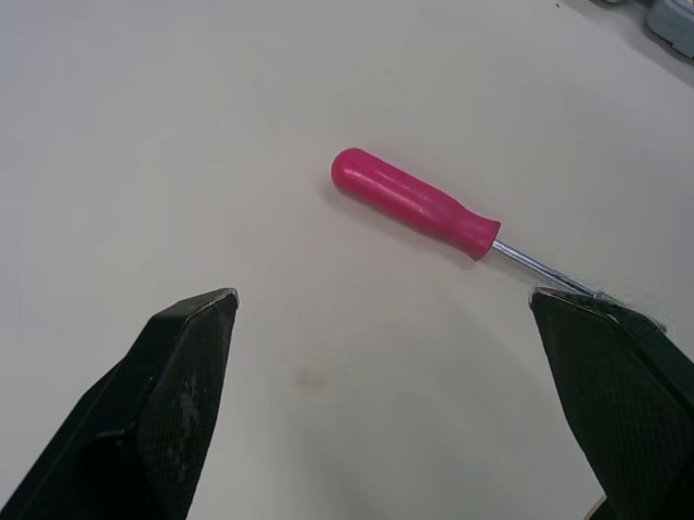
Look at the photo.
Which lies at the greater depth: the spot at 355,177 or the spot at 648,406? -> the spot at 355,177
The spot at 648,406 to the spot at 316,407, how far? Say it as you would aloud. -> one hundred thirty-eight millimetres
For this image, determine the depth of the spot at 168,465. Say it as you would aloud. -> sixty-two millimetres
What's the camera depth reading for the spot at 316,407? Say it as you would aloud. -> one hundred eighty millimetres
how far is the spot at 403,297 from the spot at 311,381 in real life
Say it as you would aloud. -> sixty-one millimetres
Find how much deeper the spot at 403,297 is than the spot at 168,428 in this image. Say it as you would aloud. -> one hundred forty-eight millimetres
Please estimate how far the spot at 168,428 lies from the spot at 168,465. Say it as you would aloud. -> five millimetres
